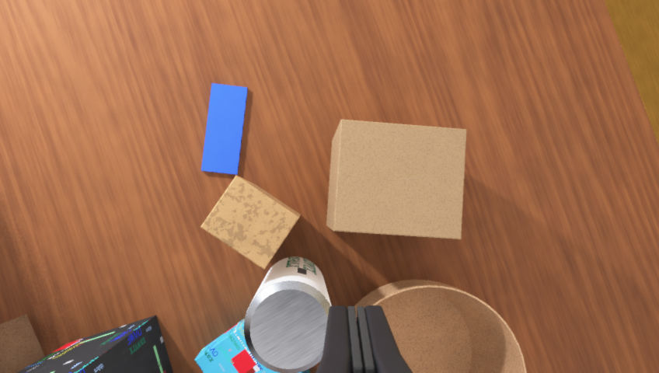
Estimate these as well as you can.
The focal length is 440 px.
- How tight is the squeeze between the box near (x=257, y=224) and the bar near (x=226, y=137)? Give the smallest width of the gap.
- 19 mm
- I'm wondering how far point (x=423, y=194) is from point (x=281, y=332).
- 129 mm
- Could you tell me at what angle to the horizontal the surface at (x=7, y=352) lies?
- 90°
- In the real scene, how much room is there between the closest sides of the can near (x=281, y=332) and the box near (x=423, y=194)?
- 34 mm
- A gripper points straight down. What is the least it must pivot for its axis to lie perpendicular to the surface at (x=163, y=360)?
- 90°
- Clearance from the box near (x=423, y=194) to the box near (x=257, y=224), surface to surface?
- 23 mm
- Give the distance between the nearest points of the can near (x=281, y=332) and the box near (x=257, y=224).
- 9 mm
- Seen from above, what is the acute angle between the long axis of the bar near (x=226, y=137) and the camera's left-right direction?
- 84°
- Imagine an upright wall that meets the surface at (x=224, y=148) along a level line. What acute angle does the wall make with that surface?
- 90°
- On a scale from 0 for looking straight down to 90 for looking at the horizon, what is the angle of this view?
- 4°
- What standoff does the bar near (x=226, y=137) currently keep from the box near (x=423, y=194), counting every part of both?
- 80 mm
